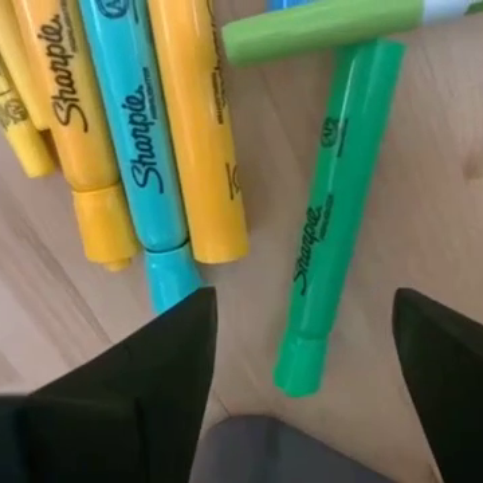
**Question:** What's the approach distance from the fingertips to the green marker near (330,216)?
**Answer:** About 2.7 centimetres

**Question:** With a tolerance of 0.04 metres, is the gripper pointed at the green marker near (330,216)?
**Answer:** Yes

